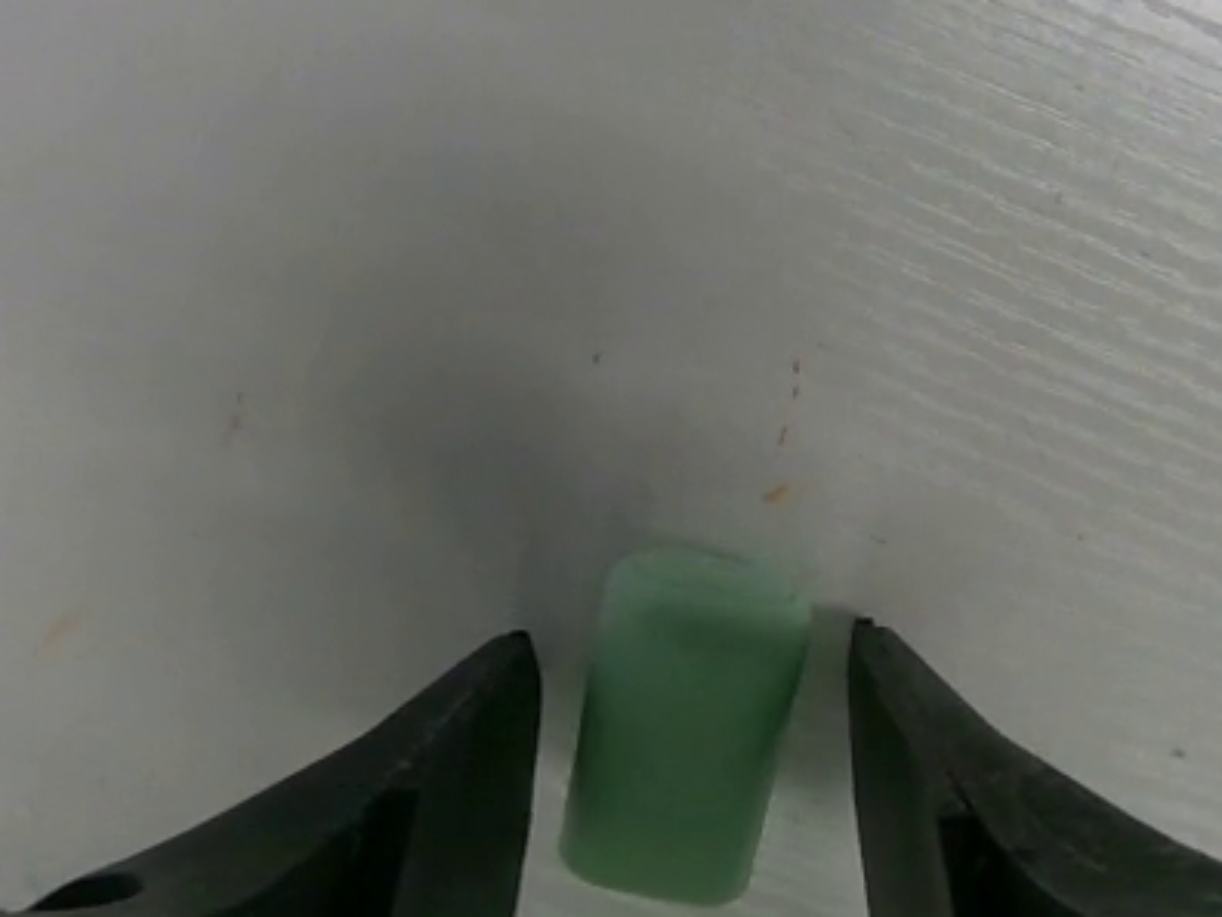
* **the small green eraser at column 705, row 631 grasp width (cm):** 2.3
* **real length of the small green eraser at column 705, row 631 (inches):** 1.6
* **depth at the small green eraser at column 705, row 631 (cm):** 13.6
